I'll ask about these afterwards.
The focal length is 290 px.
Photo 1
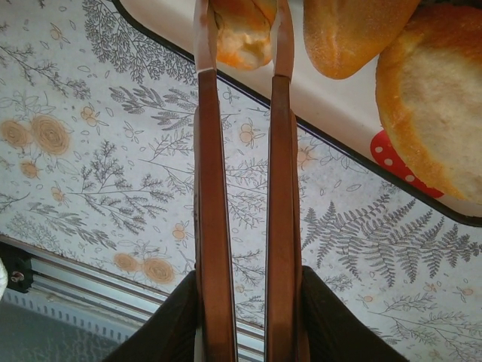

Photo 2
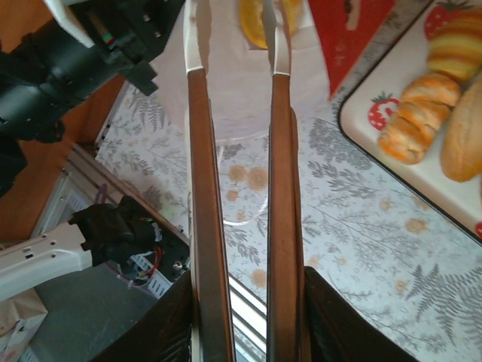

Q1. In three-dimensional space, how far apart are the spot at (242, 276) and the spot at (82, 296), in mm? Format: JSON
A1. {"value_mm": 394}

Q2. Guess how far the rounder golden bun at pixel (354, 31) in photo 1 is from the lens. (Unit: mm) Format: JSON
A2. {"value_mm": 146}

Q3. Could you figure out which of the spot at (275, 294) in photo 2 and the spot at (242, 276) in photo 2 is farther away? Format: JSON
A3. {"value": "spot at (242, 276) in photo 2"}

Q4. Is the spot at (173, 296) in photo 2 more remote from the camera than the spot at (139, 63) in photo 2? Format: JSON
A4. {"value": false}

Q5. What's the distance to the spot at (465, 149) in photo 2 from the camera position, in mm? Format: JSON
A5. {"value_mm": 325}

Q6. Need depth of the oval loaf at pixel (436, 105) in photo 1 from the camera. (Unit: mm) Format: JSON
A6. {"value_mm": 160}

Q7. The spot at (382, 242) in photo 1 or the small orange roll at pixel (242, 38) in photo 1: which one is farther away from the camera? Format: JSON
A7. {"value": "spot at (382, 242) in photo 1"}

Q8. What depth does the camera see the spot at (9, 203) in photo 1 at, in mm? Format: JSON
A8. {"value_mm": 333}

